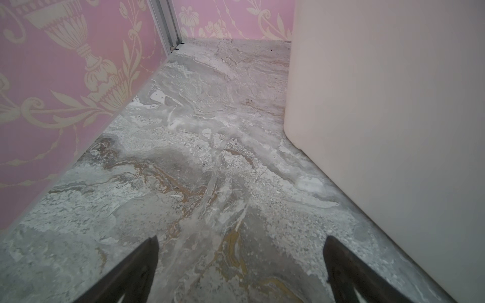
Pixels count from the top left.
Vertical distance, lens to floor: 14 cm
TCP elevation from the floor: 4 cm
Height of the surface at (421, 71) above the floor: 11 cm
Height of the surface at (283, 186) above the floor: 0 cm
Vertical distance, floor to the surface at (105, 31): 5 cm
